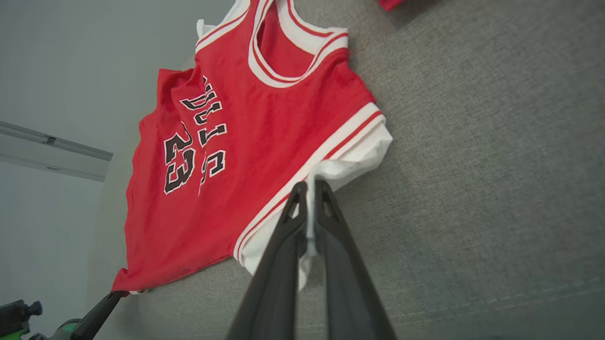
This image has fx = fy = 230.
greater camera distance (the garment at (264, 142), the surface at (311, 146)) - The garment at (264, 142)
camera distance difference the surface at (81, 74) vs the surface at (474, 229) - 54 centimetres
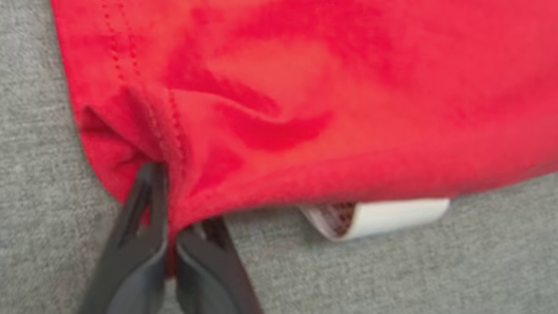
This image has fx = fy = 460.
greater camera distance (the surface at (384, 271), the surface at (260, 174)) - The surface at (384, 271)
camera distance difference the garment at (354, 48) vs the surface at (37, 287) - 6 centimetres
